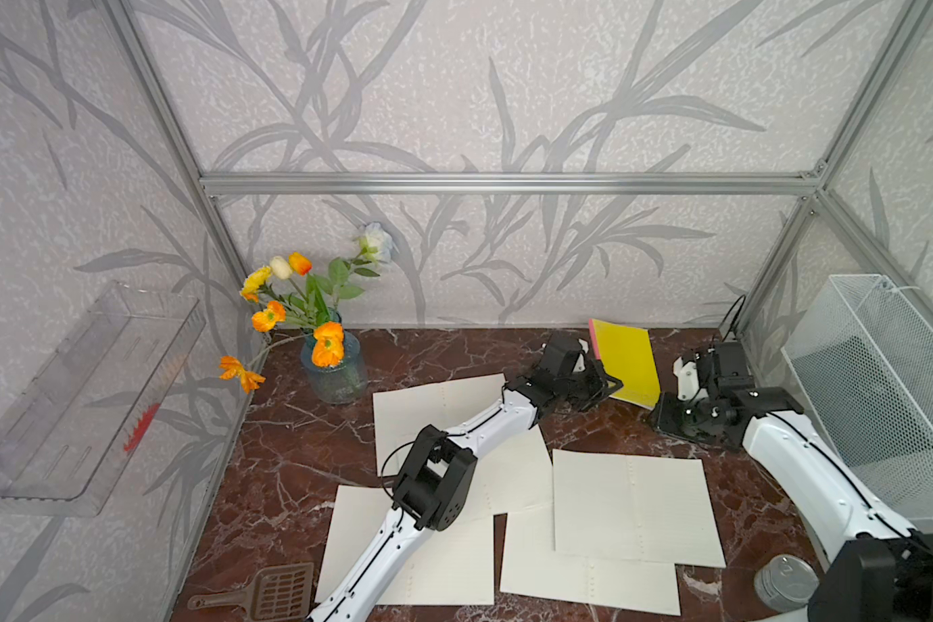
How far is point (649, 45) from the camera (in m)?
0.81
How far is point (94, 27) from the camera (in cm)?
72.7
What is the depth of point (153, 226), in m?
0.86
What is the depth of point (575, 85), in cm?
85.2
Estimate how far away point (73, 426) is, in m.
0.70
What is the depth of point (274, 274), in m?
0.93
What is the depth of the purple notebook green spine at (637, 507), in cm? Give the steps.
Endpoints: (637, 454), (637, 560)
Actual size ≈ 20.8 cm
Size in the image = 560 − 454 = 106 px
Focal length ≈ 500 px
Distance = focal length × actual size ÷ size in the image = 500 × 20.8 ÷ 106 = 98.1 cm
